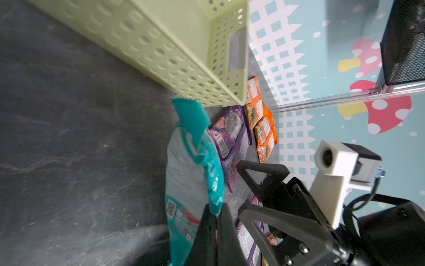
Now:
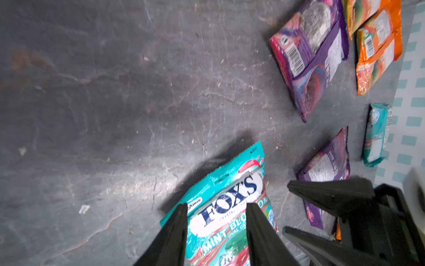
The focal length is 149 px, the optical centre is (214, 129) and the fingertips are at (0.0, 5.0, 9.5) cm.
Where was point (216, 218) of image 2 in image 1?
out of view
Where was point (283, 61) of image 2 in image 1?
[215, 148]
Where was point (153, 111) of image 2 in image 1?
[100, 196]
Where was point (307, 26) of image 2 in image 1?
[228, 127]
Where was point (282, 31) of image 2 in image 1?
[214, 128]
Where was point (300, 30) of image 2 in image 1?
[225, 128]
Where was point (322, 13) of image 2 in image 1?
[236, 119]
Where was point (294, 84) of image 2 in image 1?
[222, 163]
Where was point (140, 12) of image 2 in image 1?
[109, 108]
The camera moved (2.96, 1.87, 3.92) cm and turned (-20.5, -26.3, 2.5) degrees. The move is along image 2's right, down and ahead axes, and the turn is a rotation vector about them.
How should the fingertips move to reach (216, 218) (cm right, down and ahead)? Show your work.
In image 1: out of view, so can't triangulate
Depth by eye: about 16.3 cm
Right of the camera: about 0.3 cm
Down from the camera: about 9.2 cm
Offset = (right, down, depth) - fingertips = (0.3, 9.2, 16.3) - (0.0, 5.0, 9.5) = (0.3, 4.2, 6.8) cm
Between the fingers? no
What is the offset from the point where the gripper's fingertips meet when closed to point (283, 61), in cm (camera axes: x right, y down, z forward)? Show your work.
In image 1: (215, 148)
Lens distortion: small, but non-square pixels can throw off triangulation
Depth by eye: about 19.0 cm
Right of the camera: about 8.8 cm
Down from the camera: about -8.1 cm
Offset = (right, down, depth) - fingertips = (8.8, -8.1, 19.0) - (0.0, 5.0, 9.5) = (8.8, -13.1, 9.5) cm
Between the fingers? no
